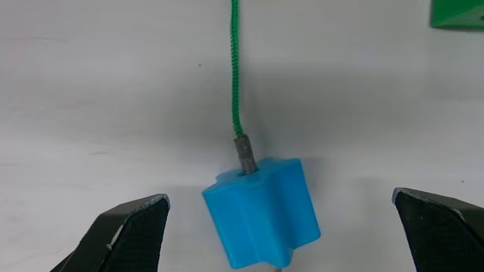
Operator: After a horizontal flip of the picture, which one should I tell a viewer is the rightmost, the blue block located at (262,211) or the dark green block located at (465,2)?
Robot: the blue block
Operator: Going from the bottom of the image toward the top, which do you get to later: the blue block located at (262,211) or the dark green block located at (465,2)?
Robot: the dark green block
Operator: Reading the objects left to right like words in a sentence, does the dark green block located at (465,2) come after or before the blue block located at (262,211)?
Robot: after
